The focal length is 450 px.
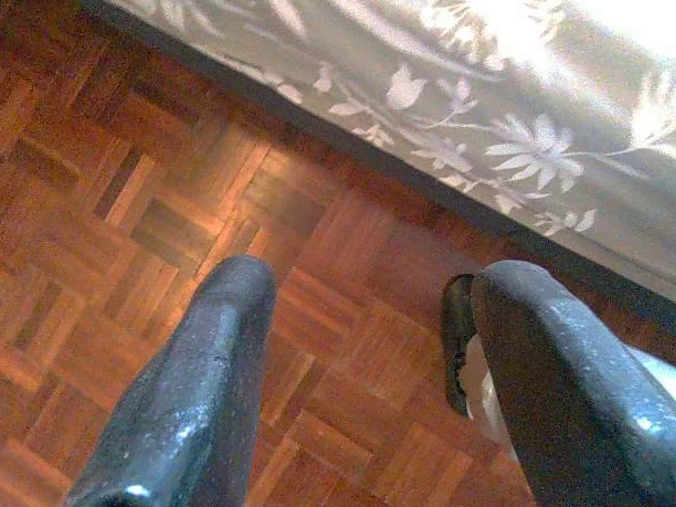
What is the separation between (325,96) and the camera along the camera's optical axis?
1.409ft

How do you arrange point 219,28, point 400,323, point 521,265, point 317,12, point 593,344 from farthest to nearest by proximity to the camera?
point 400,323
point 219,28
point 317,12
point 521,265
point 593,344

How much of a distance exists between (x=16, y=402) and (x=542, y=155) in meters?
0.863

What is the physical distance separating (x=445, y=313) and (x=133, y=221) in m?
0.512

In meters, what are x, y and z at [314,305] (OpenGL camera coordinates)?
(-0.038, -0.080, -0.680)

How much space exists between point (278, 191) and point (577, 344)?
0.647 meters

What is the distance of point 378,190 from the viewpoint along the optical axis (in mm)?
673

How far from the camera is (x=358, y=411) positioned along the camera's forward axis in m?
0.669

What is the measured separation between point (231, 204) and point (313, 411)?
1.130ft

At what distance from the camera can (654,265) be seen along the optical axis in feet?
1.251

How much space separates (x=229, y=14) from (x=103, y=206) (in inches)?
18.52

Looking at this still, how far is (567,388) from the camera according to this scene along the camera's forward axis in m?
0.065

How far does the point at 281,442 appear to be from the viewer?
68.4cm

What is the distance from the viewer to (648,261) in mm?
379

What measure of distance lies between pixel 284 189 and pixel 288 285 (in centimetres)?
14.9

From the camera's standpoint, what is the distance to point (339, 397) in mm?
673

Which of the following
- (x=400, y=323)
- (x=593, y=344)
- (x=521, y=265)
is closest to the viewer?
(x=593, y=344)

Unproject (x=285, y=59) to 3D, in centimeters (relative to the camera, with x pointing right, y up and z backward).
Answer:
(-4.8, 17.4, -39.5)

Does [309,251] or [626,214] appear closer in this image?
[626,214]

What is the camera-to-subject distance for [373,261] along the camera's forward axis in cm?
67.0

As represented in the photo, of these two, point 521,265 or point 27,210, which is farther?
point 27,210

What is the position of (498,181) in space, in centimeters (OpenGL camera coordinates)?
(14.5, 6.5, -40.2)

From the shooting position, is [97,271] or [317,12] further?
[97,271]
